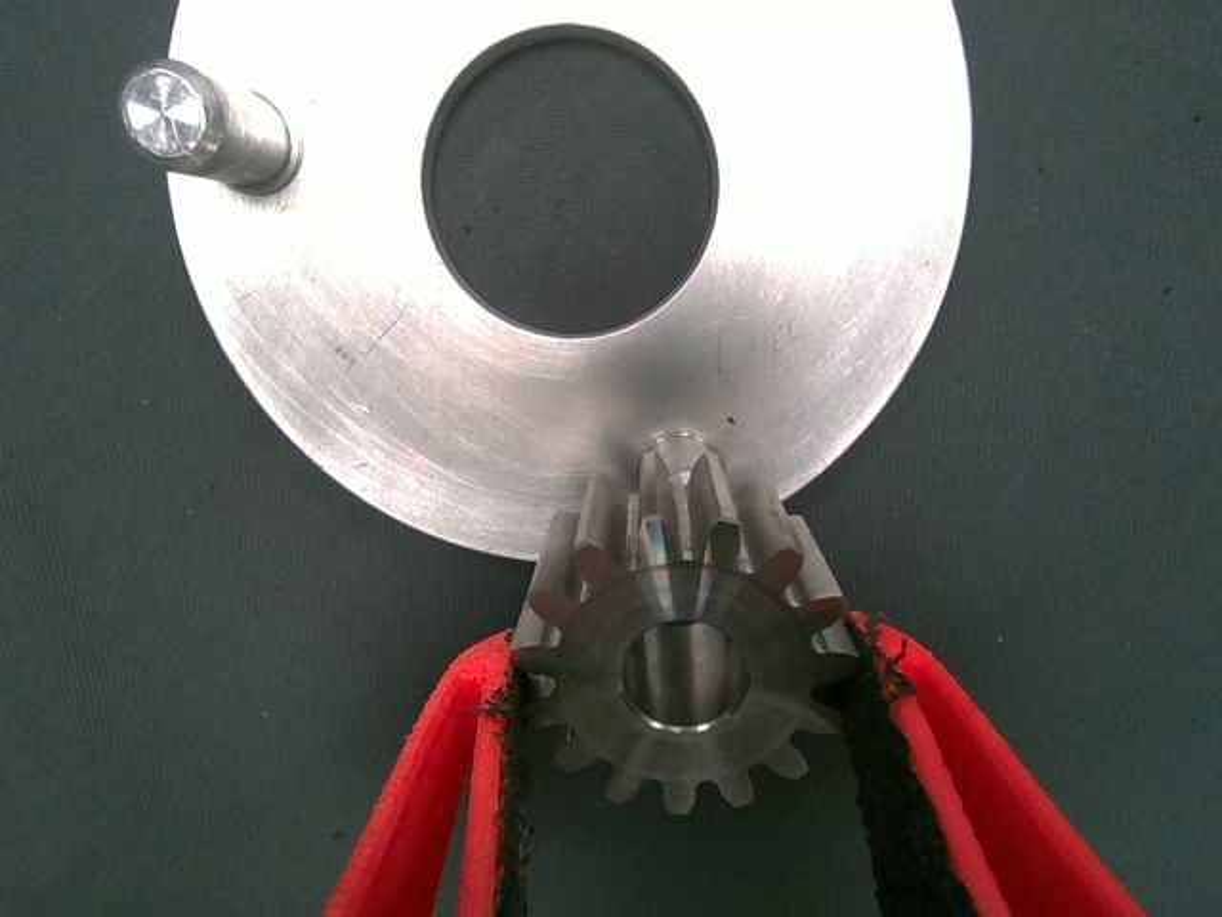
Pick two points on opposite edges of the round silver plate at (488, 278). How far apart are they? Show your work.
Real span ≈ 13.3 cm
Endpoints: (193, 278), (948, 278)
Span in the image = 948 - 193 = 755 px
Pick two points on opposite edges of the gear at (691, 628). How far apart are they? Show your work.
Real span ≈ 4.0 cm
Endpoints: (532, 711), (824, 559)
Span in the image = √((824 - 532)² + (711 - 559)²) = 329 px
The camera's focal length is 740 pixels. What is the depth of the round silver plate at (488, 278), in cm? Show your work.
Distance from the camera = focal length × real span / span in the image = 740 × 13.3 / 755 = 13.0 cm
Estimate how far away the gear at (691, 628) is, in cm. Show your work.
Distance from the camera = focal length × real span / span in the image = 740 × 4.0 / 329 = 9.0 cm
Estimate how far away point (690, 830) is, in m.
0.166
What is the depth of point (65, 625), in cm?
15.3
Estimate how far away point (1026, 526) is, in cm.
14.7
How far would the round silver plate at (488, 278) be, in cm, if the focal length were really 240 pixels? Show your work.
Distance from the camera = focal length × real span / span in the image = 240 × 13.3 / 755 = 4.2 cm
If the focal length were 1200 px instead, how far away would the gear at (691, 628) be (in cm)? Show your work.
Distance from the camera = focal length × real span / span in the image = 1200 × 4.0 / 329 = 14.6 cm
